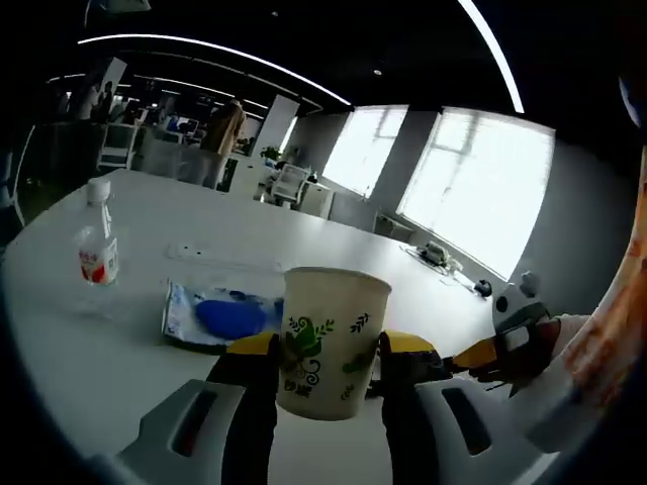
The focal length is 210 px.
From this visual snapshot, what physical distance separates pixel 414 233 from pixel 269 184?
2.414 metres

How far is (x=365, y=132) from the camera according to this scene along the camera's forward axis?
381.2cm

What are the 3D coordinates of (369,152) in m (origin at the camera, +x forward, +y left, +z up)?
(3.614, -0.715, 1.595)

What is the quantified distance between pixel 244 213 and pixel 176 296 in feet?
1.791

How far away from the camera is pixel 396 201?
291.4cm

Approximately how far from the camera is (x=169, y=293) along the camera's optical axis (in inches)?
9.05

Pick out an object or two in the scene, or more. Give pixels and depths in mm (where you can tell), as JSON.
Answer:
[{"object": "white paper cup", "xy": [333, 343], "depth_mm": 94}, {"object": "long white strip", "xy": [207, 253], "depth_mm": 414}, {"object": "water bottle", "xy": [96, 247]}, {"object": "blue disc", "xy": [224, 313], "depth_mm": 275}, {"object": "standing person", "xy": [219, 136], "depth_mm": 2088}, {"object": "white table", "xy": [91, 344]}]

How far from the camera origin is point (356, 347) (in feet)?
0.317

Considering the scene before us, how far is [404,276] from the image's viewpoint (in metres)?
0.858

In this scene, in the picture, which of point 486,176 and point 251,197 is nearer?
point 486,176

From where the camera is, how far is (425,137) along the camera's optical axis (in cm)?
263.8

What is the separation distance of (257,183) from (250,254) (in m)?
2.871

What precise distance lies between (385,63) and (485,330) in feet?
11.561

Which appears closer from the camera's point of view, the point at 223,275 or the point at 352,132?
the point at 223,275

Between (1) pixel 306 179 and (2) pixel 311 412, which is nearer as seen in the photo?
(2) pixel 311 412

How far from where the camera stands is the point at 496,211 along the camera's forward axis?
177.7cm

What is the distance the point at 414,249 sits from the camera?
1.625 m

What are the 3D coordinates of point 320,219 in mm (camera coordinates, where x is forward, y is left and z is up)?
(1170, 50, 111)
